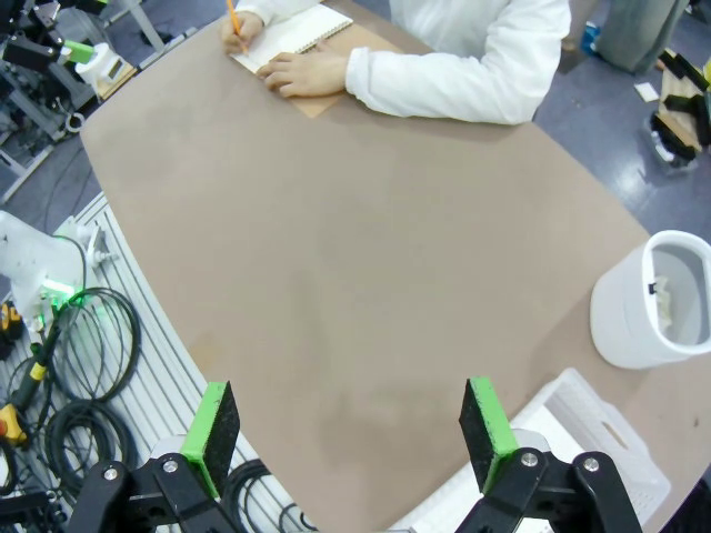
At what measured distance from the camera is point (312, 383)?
0.47m

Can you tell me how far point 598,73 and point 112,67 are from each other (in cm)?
243.1

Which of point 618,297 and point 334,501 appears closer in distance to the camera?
point 618,297

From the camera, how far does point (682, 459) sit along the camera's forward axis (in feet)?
1.23

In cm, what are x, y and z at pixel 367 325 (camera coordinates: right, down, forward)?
(1.4, 6.1, 48.3)

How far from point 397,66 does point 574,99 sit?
1.57 metres

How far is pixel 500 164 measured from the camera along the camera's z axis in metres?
0.53

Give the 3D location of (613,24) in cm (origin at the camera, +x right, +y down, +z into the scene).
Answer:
(129.2, -125.6, 143.6)

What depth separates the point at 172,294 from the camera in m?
0.52

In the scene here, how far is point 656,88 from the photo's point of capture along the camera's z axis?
5.234ft

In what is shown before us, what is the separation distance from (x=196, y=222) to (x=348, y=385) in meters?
0.32

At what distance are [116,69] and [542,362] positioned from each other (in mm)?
2070

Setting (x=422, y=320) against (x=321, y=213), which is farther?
(x=321, y=213)

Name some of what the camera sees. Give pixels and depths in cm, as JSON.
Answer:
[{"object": "small white scrap", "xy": [664, 295], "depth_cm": 41.5}]

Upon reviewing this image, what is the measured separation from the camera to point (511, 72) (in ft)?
1.56

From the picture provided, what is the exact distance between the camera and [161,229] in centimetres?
55.9

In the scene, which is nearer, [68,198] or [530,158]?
[530,158]

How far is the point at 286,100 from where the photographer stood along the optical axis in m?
0.61
